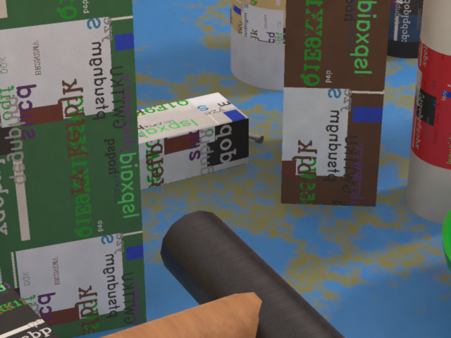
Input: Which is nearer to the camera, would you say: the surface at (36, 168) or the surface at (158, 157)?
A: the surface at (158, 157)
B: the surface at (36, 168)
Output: B
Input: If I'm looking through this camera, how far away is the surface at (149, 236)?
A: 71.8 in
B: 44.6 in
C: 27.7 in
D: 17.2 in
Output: C
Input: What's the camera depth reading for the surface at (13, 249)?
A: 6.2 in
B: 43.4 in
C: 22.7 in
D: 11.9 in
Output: C
